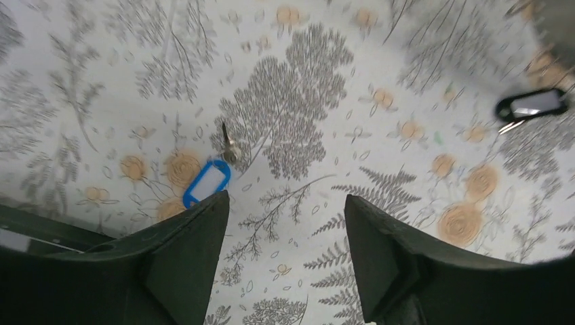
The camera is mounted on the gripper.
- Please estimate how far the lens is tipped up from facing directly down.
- 9 deg
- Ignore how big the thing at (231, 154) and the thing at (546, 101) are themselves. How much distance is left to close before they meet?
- 21.3 centimetres
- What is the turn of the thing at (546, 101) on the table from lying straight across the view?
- 10 deg
